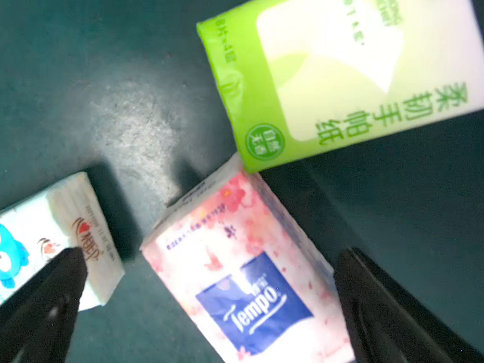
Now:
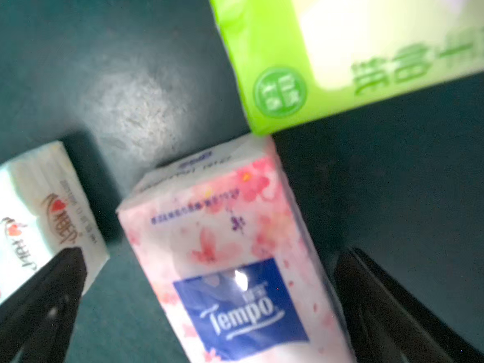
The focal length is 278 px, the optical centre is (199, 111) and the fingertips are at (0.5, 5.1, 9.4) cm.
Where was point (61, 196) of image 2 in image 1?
[86, 219]
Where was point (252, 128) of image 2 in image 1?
[243, 167]
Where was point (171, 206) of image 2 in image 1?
[178, 231]
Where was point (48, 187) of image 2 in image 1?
[76, 211]
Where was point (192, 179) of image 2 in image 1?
[190, 206]
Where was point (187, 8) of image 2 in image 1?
[194, 65]
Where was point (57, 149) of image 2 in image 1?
[83, 179]
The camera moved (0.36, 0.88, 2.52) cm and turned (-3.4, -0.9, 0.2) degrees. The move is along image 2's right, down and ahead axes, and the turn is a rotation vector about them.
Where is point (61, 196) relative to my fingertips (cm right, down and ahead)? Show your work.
In image 1: (86, 219)
Lens distortion: small
Without the rotation = (86, 219) rotated by (3.4, 0.9, -0.2) degrees = (94, 200)
Shift in x = 94 - 61 = 33 px
Pixels from centre = 94 - 199 = -105 px
Depth = (focal length * move right - pixels from centre * move ahead) / shift = (278 * 0.36 - (-105) * 2.52) / 33 = (100.08 - (-264.6)) / 33 = 364.68 / 33 = 11.1 cm
Right of the camera ~ -5.5 cm
Down from the camera ~ 3.2 cm
From the fingertips = (right, down, depth) - fingertips = (-5.5, 3.2, 11.1) - (0.5, 5.1, 9.4) = (-6.0, -1.9, 1.7) cm
Between the fingers? no
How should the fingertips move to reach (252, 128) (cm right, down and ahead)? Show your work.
In image 1: (243, 167)
Lens distortion: small, but non-square pixels can throw off triangulation
Estimated depth ~ 7.6 cm
Right of the camera = (x - centre x) * depth / focal length = (252 - 199) * 7.6 / 278 = 1.4 cm
Down from the camera = (y - centre y) * depth / focal length = (128 - 111) * 7.6 / 278 = 0.5 cm
From the fingertips = (right, down, depth) - fingertips = (1.4, 0.5, 7.6) - (0.5, 5.1, 9.4) = (0.9, -4.6, -1.8) cm
Between the fingers? no
